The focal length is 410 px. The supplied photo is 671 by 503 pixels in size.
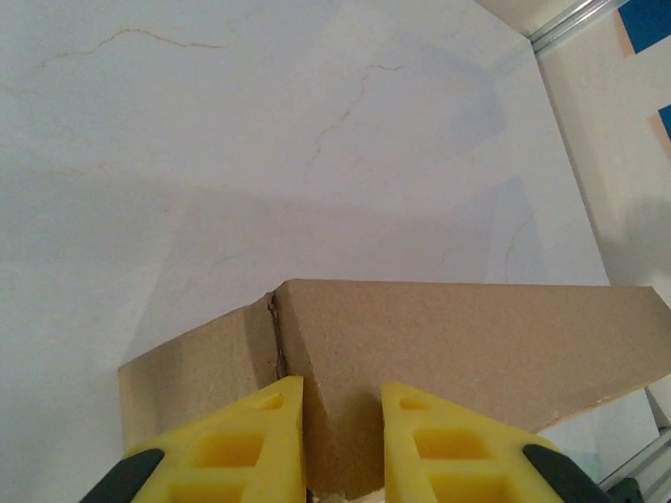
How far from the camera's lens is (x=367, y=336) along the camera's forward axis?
4.20 inches

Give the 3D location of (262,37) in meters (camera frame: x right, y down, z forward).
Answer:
(-0.060, -0.175, 0.335)

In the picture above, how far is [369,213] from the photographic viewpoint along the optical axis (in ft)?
1.153

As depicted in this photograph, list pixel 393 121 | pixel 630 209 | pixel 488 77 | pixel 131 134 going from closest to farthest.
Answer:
pixel 131 134 < pixel 393 121 < pixel 488 77 < pixel 630 209

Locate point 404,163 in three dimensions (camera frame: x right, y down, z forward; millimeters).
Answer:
(66, -84, 401)

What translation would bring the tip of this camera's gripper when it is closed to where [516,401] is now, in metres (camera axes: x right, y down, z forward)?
(0.053, 0.011, 0.031)

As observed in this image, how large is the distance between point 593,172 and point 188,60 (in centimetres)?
73.3

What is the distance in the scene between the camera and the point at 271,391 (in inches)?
3.33

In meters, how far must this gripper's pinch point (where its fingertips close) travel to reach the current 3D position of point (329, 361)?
0.010

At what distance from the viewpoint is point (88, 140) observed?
0.231 meters

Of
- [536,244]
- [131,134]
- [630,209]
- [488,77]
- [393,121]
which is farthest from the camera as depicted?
[630,209]

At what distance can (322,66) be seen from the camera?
14.55 inches

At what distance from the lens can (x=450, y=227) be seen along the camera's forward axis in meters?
0.416

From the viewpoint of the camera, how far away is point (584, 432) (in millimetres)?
463

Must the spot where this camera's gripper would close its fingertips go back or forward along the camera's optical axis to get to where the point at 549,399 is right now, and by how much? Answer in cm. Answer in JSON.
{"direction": "forward", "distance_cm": 4.2}

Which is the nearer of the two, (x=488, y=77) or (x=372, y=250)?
(x=372, y=250)

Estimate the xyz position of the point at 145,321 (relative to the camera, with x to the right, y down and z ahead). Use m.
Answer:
(-0.103, 0.038, 0.222)

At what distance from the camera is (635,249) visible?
68.9cm

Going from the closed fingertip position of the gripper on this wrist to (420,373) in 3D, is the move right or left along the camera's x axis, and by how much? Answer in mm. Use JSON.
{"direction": "right", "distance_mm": 21}

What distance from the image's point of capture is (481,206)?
464 mm

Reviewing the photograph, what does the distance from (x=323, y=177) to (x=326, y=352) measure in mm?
249

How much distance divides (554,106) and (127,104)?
31.19 inches

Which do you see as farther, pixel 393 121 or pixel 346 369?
pixel 393 121

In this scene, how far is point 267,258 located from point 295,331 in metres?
0.185

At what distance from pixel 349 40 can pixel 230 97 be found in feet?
0.560

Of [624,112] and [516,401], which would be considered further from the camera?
[624,112]

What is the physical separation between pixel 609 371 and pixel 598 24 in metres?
0.824
